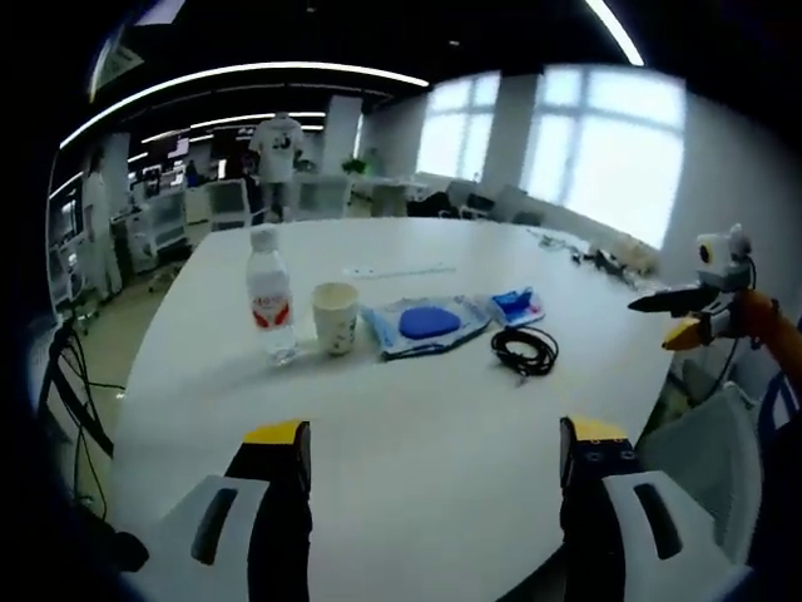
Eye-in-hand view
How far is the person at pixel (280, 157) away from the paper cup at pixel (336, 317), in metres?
2.499

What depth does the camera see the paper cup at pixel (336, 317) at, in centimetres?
30.7

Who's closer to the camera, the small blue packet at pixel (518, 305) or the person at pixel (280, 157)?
small blue packet

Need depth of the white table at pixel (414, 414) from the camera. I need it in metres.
0.285

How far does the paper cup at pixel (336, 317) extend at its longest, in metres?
0.100

